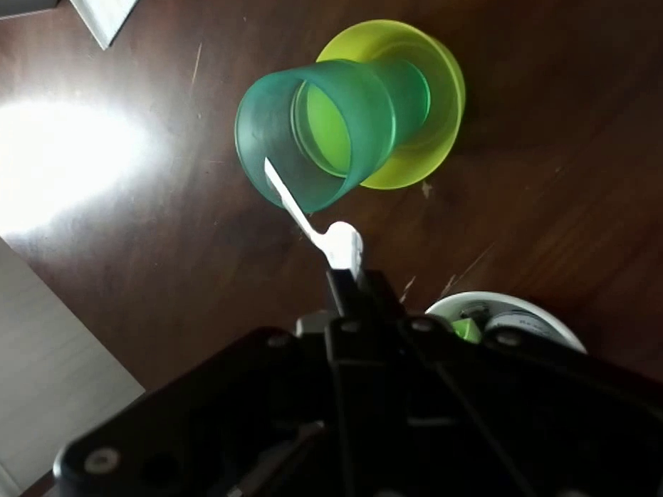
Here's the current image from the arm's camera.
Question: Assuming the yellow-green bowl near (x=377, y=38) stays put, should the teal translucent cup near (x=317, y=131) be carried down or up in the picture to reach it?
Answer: up

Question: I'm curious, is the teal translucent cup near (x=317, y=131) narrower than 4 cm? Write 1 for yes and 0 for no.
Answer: 0

